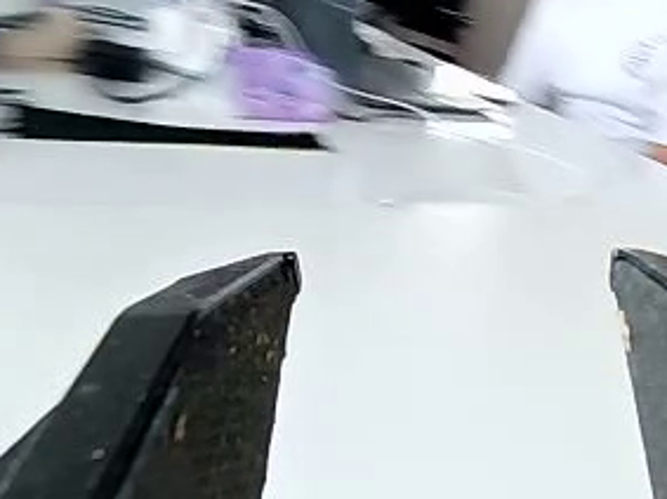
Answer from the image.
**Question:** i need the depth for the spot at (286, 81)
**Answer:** 82.4 cm.

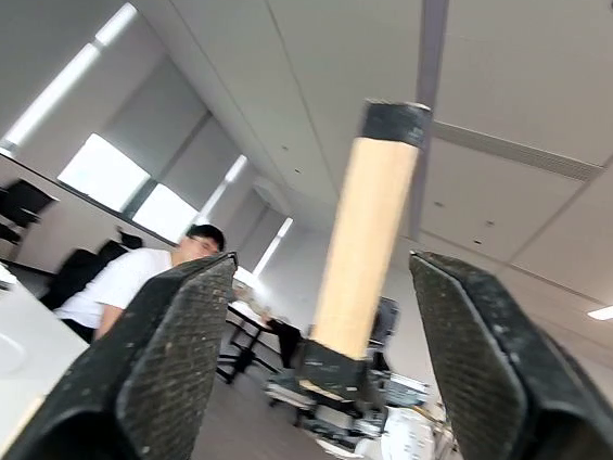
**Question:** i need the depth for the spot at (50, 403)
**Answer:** 4.8 cm.

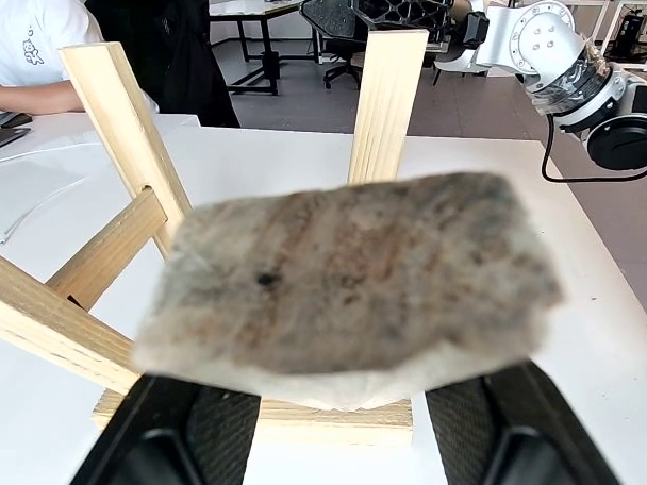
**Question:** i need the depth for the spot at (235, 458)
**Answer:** 6.9 cm.

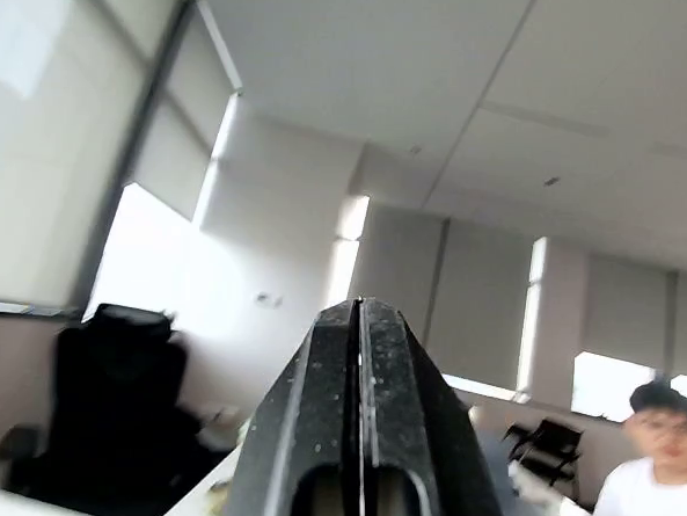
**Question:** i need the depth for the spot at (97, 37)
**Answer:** 152.4 cm.

